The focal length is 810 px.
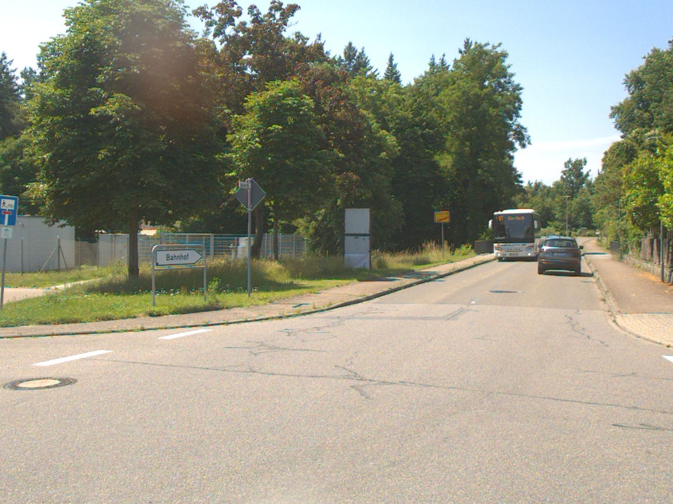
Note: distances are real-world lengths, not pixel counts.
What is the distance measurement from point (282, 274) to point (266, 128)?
5.14 metres

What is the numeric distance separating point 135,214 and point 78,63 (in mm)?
4660

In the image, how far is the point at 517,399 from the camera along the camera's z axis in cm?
787

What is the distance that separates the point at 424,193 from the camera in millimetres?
73583

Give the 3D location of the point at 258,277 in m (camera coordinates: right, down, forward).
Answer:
(-2.36, 0.74, 24.60)

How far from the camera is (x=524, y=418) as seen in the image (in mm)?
7074

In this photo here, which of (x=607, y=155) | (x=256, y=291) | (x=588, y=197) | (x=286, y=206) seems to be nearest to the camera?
(x=256, y=291)

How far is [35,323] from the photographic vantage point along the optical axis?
1481 cm

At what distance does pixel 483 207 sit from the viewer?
79.3 metres

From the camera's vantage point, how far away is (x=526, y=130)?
7162cm

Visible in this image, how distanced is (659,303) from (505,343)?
27.4 ft

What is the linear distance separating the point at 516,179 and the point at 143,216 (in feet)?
180

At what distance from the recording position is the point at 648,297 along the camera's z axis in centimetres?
2086

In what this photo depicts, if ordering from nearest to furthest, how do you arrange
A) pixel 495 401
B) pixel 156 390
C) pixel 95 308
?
pixel 495 401, pixel 156 390, pixel 95 308

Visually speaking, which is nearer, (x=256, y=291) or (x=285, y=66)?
(x=256, y=291)

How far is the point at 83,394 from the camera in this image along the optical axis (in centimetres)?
799

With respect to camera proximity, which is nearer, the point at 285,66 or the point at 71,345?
the point at 71,345

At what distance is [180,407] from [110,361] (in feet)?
10.7

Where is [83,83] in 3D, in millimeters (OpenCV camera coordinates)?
(-7548, -4797, 23848)

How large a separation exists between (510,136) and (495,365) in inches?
2511

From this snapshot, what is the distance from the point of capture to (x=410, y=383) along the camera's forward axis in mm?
8634

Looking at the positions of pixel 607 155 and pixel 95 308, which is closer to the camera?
pixel 95 308

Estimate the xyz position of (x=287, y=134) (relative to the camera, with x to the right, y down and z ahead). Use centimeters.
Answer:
(-177, -405, 2910)
